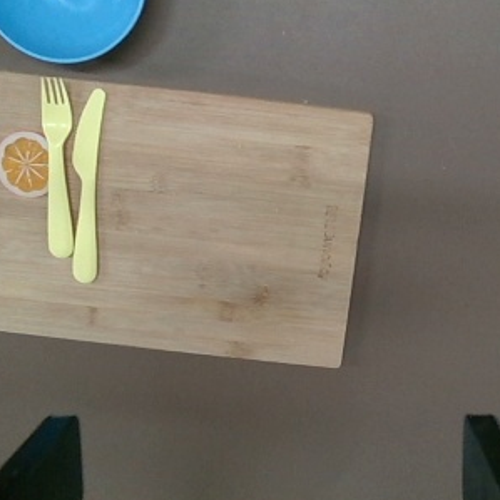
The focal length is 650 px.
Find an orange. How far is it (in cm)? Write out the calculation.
Pixel: (20, 164)
Opposite edges: (20, 132), (20, 196)
Span in pixels = 196 - 132 = 64 px
True span ≈ 5.6 cm
Distance = focal length × true span / span in pixels = 650 × 5.6 / 64 = 56.9 cm
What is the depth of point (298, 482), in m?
0.636
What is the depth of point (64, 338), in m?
0.598
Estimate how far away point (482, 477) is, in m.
0.131
